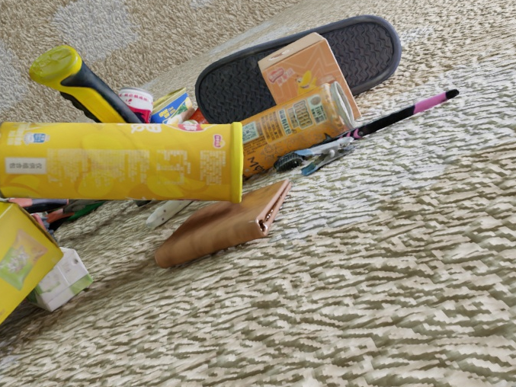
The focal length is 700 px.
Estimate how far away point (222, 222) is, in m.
0.61
